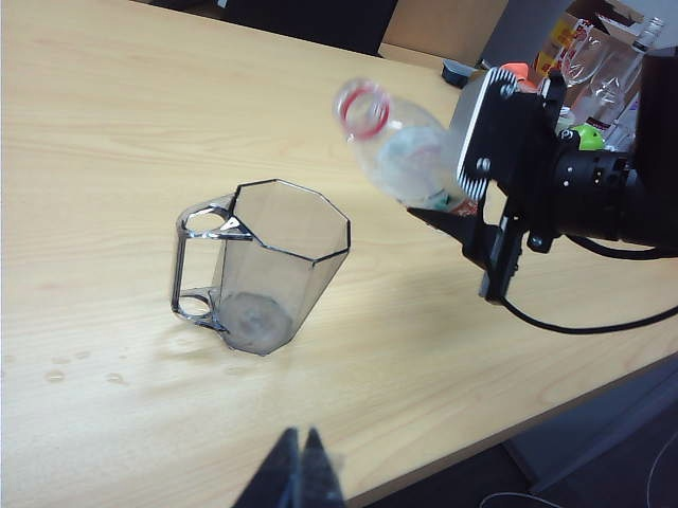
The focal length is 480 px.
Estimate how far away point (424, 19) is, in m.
1.752
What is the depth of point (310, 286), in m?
0.302
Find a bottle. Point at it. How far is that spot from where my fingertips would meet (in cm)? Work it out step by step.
Where the fingertips would meet: pixel (301, 447), depth ≈ 9.5 cm
Bottle: pixel (599, 105), depth ≈ 110.2 cm
Forward = object depth - fingertip depth = 110.2 - 9.5 = 100.7 cm
Right of the fingertips ≈ 58.1 cm
Down from the fingertips ≈ -38.0 cm
Straight-line distance = √(forward² + right² + down²) = √(100.7² + 58.1² + (-38.0)²) = 122.3 cm
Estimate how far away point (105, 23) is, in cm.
66.6
